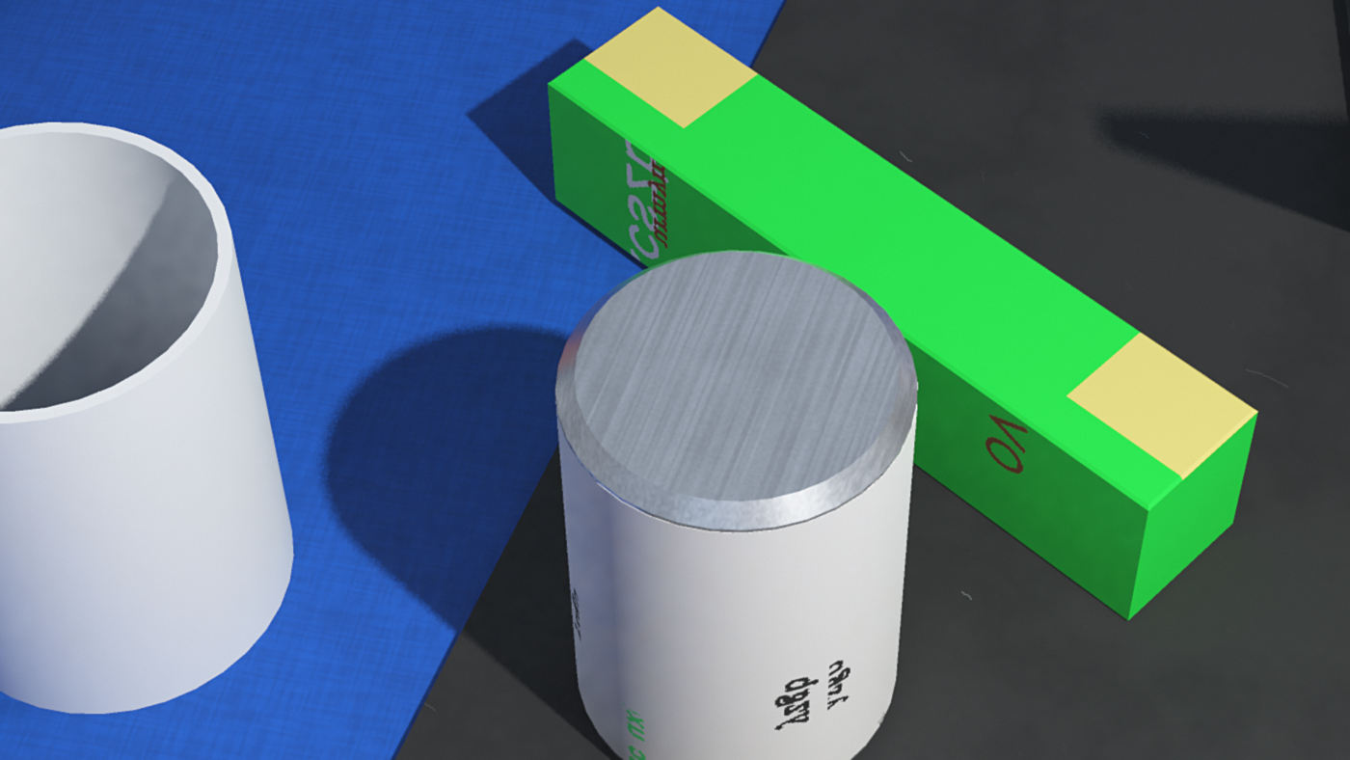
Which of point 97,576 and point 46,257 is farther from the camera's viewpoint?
point 46,257

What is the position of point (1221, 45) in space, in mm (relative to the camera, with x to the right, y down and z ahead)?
(153, -93, 793)

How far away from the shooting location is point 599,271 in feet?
2.452

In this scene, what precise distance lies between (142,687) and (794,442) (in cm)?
18.2

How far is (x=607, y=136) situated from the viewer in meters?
0.719

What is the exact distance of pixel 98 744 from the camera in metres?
0.657

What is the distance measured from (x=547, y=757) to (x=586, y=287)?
14.5 cm

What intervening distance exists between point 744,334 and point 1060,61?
9.42 inches

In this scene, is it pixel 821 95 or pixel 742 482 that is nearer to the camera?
pixel 742 482

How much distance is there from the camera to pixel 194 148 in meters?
0.779

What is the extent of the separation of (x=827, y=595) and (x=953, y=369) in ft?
0.322

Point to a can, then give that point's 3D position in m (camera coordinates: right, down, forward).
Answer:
[736,508], at (0.012, 0.025, 0.557)

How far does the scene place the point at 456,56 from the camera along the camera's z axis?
2.624 ft

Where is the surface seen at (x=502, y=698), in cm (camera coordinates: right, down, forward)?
(-4.0, 7.4, 65.9)

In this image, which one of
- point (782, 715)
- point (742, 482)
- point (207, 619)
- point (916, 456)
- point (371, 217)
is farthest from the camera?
point (371, 217)

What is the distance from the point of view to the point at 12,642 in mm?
644

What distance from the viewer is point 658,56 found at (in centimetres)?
73.0

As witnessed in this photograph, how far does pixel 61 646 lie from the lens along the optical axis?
64.1cm
